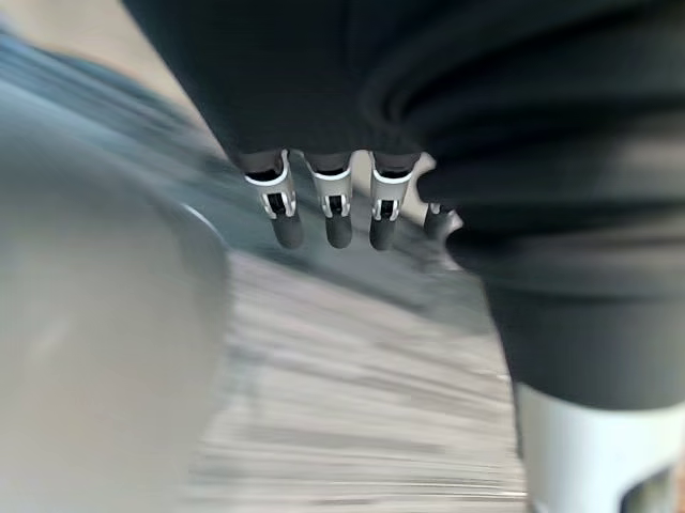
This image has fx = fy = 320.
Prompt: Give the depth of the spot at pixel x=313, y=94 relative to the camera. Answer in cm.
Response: 6.9 cm.

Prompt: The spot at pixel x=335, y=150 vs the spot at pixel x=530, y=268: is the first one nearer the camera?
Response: No.

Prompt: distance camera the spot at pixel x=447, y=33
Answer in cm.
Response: That's 4.6 cm.

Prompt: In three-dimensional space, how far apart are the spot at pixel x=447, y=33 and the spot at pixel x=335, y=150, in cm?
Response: ~4.5 cm

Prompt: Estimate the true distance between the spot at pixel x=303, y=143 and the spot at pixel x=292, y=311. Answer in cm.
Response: Around 49.6 cm.

